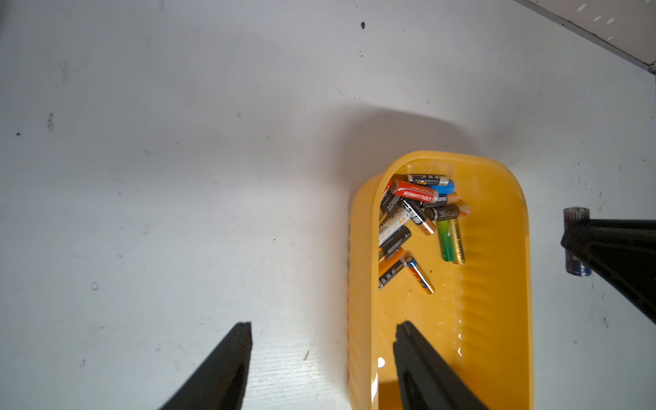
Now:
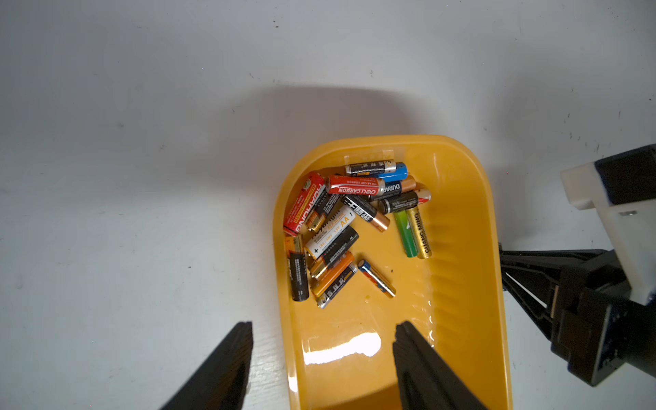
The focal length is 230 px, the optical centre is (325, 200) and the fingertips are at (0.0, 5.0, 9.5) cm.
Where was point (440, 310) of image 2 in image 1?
[468, 312]
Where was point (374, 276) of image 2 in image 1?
[418, 272]
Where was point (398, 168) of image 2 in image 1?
[449, 183]
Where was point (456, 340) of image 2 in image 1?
[482, 340]
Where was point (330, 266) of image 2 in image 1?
[387, 257]
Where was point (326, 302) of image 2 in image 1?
[380, 288]
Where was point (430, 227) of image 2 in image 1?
[466, 238]
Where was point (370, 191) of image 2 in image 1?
[427, 198]
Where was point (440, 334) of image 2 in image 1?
[466, 334]
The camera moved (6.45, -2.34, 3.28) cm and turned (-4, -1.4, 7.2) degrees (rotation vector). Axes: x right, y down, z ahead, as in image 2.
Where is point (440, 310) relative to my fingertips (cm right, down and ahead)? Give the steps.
In image 1: (468, 312)
Lens distortion: small
With the camera's turn undone = (468, 312) rotated by (4, 1.4, -7.2) degrees = (484, 276)
Parallax in x = 484 − 440 = 44 px
Pixels from centre = 484 − 325 = 159 px
Depth = (focal length × move right − pixels from centre × move ahead) / parallax = (230 × 6.45 − 159 × 3.28) / 44 = (1483.5 − 521.52) / 44 = 961.98 / 44 = 21.9 cm
Right of the camera ≈ 11.1 cm
Down from the camera ≈ 9.7 cm
From the fingertips = (right, down, depth) − fingertips = (11.1, 9.7, 21.9) − (0.0, 5.0, 9.5) = (11.1, 4.7, 12.4) cm
Between the fingers? no
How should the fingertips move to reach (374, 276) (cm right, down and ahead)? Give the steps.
In image 1: (418, 272)
Lens distortion: small
With the camera's turn undone = (418, 272) rotated by (4, 1.4, -7.2) degrees = (430, 243)
Parallax in x = 430 − 374 = 56 px
Pixels from centre = 430 − 325 = 105 px
Depth = (focal length × move right − pixels from centre × move ahead) / parallax = (230 × 6.45 − 105 × 3.28) / 56 = (1483.5 − 344.4) / 56 = 1139.1 / 56 = 20.3 cm
Right of the camera ≈ 4.3 cm
Down from the camera ≈ 6.3 cm
From the fingertips = (right, down, depth) − fingertips = (4.3, 6.3, 20.3) − (0.0, 5.0, 9.5) = (4.3, 1.3, 10.8) cm
Between the fingers? no
